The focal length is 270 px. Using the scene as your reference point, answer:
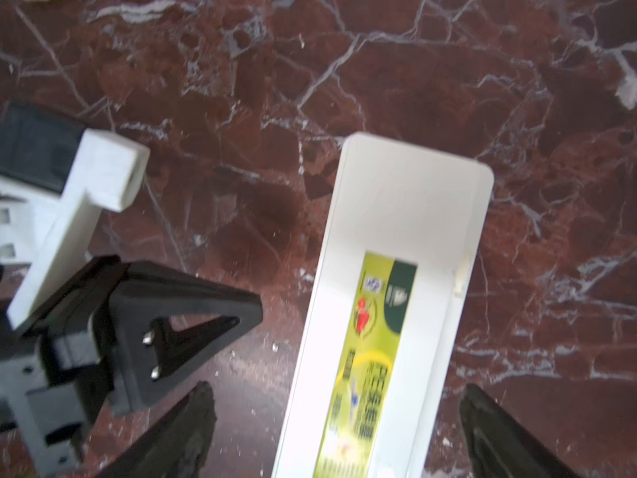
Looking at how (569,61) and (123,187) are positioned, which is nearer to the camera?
(123,187)

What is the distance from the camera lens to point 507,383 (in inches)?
8.67

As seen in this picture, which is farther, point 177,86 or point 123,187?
point 177,86

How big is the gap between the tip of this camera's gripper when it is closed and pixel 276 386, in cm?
19.3

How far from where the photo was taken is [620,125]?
20.4cm

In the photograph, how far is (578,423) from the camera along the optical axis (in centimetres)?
21.0

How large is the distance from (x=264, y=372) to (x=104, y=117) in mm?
300

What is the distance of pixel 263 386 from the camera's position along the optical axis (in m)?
0.266

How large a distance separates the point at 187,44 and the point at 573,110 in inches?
14.24

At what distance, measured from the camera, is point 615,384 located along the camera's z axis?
20.5cm

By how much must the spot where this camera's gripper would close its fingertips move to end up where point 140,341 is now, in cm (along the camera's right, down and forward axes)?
(-10.2, 0.1, 5.6)

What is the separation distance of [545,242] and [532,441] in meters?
0.209

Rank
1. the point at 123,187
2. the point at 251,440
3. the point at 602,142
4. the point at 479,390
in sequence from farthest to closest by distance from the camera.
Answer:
1. the point at 251,440
2. the point at 602,142
3. the point at 123,187
4. the point at 479,390

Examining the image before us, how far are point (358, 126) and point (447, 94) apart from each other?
3.24 inches

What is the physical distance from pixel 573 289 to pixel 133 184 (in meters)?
0.321

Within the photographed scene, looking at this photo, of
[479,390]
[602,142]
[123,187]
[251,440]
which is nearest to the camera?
[479,390]

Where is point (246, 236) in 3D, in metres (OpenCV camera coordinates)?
(-0.070, -0.002, 0.269)

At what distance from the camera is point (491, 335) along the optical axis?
22.2 cm

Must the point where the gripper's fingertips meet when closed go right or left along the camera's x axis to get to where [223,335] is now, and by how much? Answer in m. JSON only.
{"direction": "left", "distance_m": 0.066}

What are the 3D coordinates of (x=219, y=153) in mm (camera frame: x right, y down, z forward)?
(-98, -79, 274)

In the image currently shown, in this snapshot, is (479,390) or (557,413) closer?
(479,390)

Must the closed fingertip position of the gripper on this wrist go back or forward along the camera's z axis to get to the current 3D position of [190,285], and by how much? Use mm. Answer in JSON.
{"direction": "forward", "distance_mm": 76}

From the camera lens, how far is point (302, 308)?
0.258 metres

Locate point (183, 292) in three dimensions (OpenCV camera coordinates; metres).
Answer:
(-0.078, 0.029, 0.162)

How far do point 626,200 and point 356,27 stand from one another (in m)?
0.269

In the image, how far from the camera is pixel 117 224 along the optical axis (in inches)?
11.70

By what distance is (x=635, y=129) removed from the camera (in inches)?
7.94
